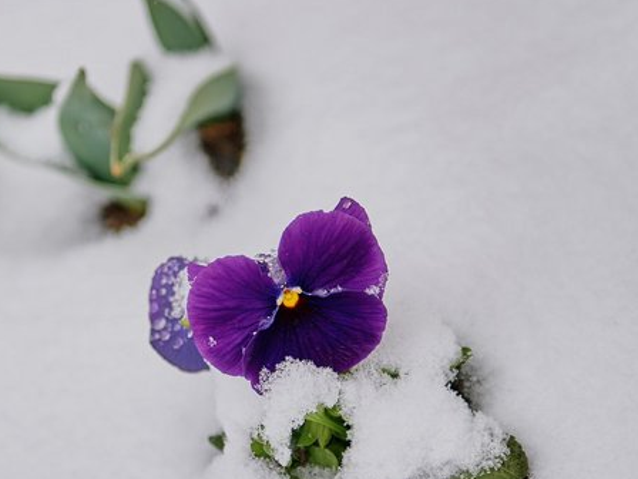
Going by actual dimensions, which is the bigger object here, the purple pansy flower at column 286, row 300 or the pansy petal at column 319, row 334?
purple pansy flower

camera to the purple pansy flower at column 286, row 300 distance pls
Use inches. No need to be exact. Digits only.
13

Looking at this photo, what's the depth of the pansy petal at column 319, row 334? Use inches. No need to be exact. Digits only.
13

